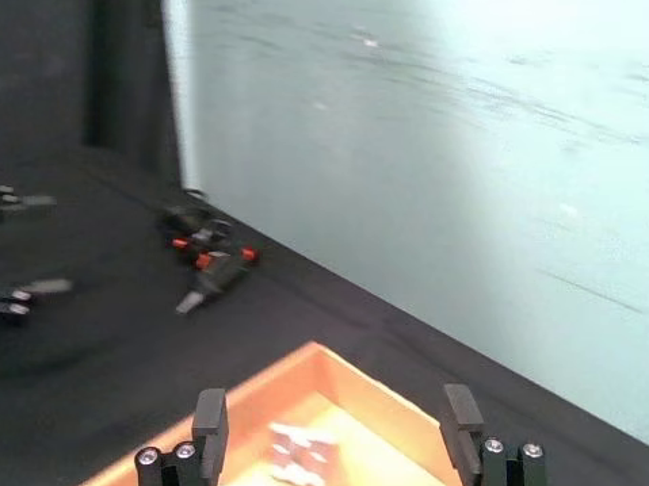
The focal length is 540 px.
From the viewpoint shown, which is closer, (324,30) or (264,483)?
(264,483)

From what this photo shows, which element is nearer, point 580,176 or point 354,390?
point 354,390

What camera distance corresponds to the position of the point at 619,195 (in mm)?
600

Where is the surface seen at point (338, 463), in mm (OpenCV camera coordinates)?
(8, 139, 344)

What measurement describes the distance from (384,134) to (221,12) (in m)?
0.419

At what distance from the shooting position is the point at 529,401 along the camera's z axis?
412 millimetres

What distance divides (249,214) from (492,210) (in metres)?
0.533

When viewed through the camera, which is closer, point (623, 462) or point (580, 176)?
point (623, 462)

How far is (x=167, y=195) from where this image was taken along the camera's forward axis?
2.160ft

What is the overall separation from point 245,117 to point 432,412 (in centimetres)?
74.2

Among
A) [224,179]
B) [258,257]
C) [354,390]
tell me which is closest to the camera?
[354,390]

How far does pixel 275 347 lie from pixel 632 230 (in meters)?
0.424

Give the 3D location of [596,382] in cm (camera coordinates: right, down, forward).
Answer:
(33.8, 17.3, 68.8)

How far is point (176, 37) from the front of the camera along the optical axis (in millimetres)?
1004

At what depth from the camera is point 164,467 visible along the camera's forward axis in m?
0.131

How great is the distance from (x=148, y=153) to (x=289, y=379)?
77.6 centimetres

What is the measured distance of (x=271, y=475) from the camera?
13.00 inches

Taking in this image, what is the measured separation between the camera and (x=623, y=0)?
53.9 cm

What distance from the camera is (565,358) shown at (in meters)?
0.708

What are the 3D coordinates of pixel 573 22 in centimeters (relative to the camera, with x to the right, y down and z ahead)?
(26.7, -23.8, 57.4)

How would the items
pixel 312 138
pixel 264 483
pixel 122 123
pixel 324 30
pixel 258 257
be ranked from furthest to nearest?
pixel 122 123 > pixel 312 138 > pixel 324 30 > pixel 258 257 > pixel 264 483

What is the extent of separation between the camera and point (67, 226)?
57.0 centimetres

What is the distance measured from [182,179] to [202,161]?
7.5 centimetres
